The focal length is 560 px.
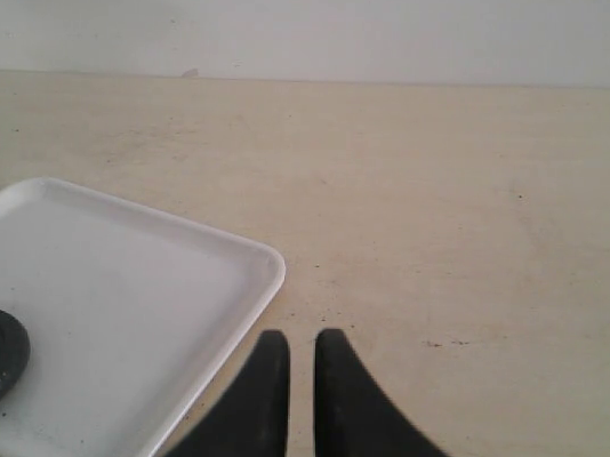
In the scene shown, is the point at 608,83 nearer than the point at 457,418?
No

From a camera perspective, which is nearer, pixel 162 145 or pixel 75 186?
pixel 75 186

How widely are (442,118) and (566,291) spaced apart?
0.270 metres

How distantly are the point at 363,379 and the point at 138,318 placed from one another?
29.8cm

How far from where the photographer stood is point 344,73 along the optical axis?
0.672 metres

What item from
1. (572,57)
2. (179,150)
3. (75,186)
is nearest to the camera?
(75,186)

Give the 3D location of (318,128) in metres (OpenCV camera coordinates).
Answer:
(0.014, -0.104, 0.581)

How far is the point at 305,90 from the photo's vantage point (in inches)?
26.10

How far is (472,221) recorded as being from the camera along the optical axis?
1.458 ft

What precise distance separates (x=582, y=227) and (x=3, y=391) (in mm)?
403

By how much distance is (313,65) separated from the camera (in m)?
0.672

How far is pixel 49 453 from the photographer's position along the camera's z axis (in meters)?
0.291

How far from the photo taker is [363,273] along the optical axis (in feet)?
1.299

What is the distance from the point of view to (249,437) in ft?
0.249

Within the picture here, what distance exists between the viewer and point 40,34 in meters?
0.700

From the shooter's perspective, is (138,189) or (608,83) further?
(608,83)

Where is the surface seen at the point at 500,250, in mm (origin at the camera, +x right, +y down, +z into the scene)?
(143, 16, 414)

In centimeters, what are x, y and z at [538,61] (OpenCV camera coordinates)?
(26.1, -18.7, 63.0)

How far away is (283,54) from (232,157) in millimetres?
198

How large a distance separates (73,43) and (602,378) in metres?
0.671

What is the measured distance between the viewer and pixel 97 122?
1.977 feet

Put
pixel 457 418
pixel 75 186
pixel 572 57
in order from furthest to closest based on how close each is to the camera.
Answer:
pixel 572 57
pixel 75 186
pixel 457 418

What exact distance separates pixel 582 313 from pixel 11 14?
69.8cm
